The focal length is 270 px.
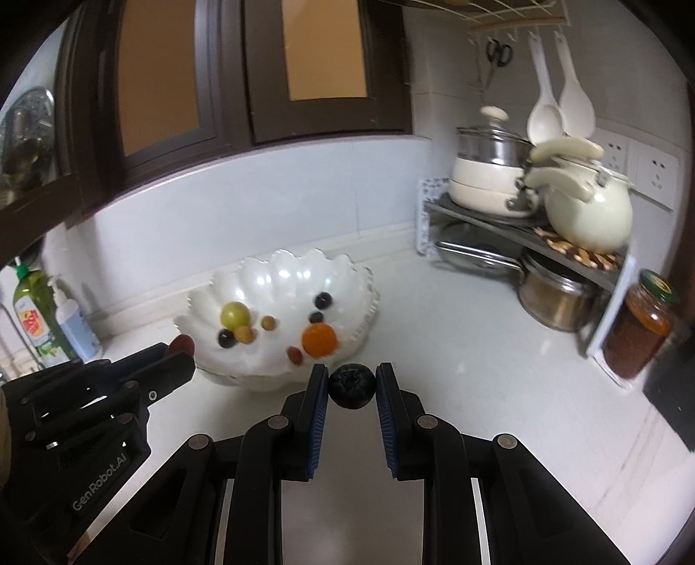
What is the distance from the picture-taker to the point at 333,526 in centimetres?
16.8

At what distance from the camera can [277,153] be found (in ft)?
1.297

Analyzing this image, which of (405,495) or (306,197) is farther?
(306,197)

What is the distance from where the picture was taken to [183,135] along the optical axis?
0.408m

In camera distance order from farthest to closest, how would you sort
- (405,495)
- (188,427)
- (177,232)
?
(177,232)
(188,427)
(405,495)

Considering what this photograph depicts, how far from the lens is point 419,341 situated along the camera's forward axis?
0.353 m

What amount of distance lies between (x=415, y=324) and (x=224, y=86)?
0.545 meters

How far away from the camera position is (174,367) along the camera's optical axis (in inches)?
4.62

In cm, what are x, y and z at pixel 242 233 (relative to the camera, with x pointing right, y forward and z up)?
(-19.7, 44.4, 11.9)

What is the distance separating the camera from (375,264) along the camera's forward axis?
0.543 m

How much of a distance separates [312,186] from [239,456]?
465mm

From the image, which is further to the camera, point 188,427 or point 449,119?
point 449,119

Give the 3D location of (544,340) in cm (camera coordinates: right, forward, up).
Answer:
(29.1, 32.3, -6.2)

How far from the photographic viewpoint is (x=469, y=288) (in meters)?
0.450

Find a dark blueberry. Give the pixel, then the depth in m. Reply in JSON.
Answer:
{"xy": [351, 385], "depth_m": 0.112}

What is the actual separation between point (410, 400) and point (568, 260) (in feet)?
1.069

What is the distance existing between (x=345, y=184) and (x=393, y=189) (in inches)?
4.19

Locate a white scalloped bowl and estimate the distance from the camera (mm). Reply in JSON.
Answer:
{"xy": [278, 274], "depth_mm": 452}

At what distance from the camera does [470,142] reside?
35.6cm
